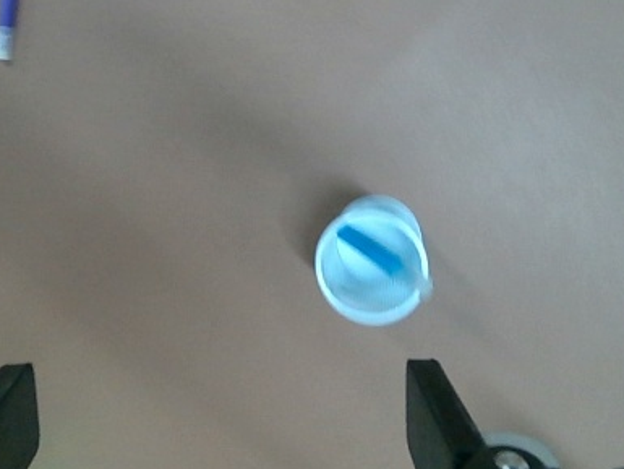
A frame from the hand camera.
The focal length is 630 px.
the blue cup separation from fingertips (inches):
17.1
